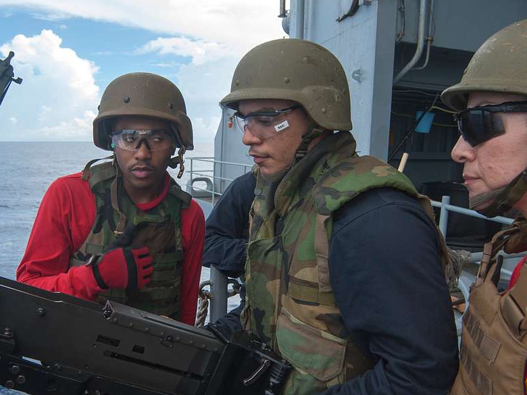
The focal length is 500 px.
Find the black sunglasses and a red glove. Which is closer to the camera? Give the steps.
Black sunglasses: pixel (488, 121), depth ~ 73.7 cm
Red glove: pixel (124, 269), depth ~ 102.9 cm
Compare the depths: 73.7 < 102.9
Closer: black sunglasses
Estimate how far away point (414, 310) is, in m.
0.708
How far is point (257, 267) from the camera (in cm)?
93.0
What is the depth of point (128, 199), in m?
1.226
